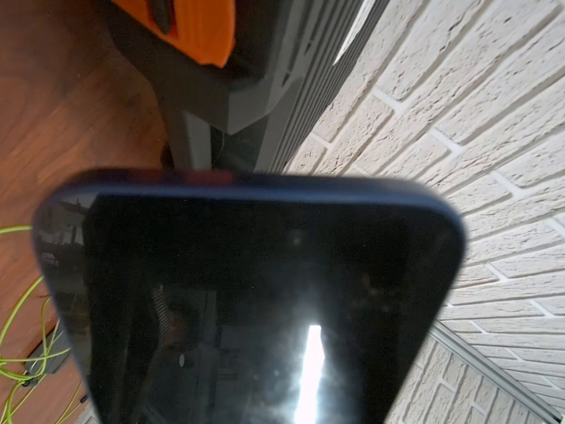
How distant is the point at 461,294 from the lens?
2.260ft

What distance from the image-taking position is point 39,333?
0.23m

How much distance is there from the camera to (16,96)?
114mm

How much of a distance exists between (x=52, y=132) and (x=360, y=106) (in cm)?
43.4

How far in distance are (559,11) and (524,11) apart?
24 mm

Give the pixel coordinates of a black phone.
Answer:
(250,299)

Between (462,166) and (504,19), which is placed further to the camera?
(462,166)

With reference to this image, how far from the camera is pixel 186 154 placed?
175 millimetres

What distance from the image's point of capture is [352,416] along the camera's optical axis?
0.239 feet

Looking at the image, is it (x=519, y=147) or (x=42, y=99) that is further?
(x=519, y=147)

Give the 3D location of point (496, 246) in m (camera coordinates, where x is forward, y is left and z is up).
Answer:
(0.547, -0.334, -0.055)

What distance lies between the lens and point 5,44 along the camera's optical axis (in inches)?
3.98

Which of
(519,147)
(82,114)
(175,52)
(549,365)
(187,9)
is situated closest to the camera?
(187,9)

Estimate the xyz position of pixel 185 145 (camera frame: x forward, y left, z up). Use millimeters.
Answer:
(167, 52, 32)

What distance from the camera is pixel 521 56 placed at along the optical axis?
1.180 ft

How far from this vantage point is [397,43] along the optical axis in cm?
41.0

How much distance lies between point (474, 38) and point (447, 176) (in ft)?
0.61

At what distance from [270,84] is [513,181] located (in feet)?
1.48
